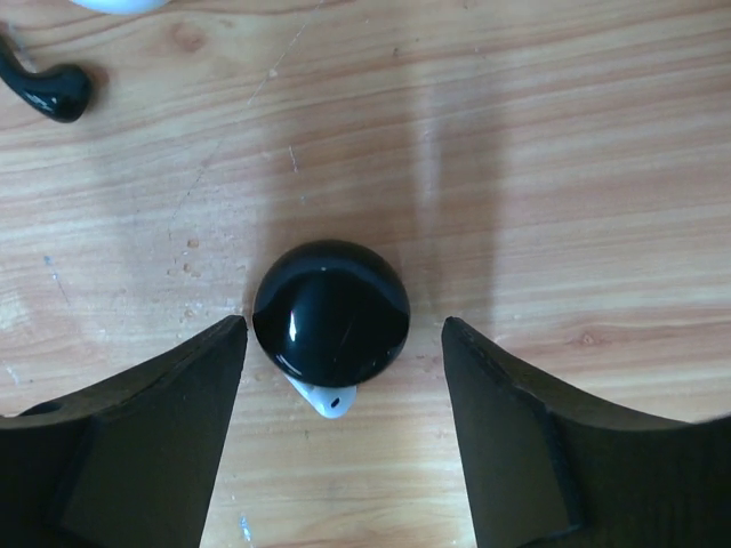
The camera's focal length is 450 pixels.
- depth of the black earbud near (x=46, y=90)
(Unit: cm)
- 11.8 cm.
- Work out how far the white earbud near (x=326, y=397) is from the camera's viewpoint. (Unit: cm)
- 15.4 cm.
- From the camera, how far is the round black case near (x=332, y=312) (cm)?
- 13.0 cm.
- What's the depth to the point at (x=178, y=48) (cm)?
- 12.4 cm.
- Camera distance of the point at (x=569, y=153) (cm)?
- 13.3 cm.
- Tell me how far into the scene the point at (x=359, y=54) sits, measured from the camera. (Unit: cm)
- 12.4 cm.
